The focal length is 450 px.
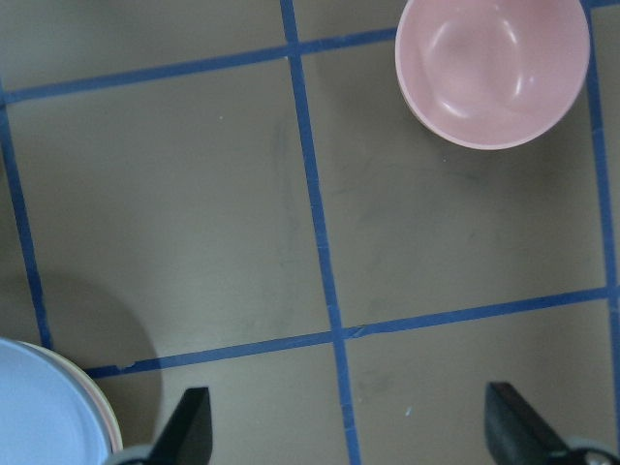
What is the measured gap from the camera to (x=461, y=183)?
37.3 centimetres

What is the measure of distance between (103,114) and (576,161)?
393 millimetres

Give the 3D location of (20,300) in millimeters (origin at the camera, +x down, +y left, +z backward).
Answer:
(60, 248, -374)

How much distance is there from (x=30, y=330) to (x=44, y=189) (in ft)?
0.40

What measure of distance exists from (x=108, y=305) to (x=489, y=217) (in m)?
0.33

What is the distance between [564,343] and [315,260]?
226mm

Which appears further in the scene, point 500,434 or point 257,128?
point 257,128

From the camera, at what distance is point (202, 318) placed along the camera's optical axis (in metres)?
0.38

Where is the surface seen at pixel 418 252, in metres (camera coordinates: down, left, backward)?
(0.019, -0.086, -0.376)

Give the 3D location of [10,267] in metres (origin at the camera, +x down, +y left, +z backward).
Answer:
(0.032, 0.255, -0.372)

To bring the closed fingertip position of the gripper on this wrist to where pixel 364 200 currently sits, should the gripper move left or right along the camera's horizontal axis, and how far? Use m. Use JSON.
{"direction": "right", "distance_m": 0.030}

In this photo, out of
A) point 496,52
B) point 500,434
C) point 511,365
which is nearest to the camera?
point 500,434

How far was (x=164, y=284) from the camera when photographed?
37.5 cm

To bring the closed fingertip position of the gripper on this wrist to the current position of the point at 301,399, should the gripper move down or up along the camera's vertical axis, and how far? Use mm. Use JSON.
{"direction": "down", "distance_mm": 86}

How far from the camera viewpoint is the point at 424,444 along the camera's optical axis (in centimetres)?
38.7

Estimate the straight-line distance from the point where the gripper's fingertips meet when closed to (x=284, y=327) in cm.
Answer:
22.5

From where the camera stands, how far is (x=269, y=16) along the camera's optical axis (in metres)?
0.36

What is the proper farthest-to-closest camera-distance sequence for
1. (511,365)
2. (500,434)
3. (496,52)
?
(511,365) → (496,52) → (500,434)

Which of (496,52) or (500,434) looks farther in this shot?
(496,52)

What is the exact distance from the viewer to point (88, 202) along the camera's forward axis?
369 mm

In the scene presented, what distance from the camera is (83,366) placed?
1.244 feet

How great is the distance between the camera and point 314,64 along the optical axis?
0.36 metres

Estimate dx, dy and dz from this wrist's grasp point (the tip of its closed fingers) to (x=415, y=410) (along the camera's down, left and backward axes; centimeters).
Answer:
(9.6, -7.5, -22.5)

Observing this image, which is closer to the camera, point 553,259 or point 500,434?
point 500,434

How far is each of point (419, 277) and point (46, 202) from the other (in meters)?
0.32

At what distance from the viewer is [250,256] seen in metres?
0.38

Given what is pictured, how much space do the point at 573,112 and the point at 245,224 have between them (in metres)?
0.29
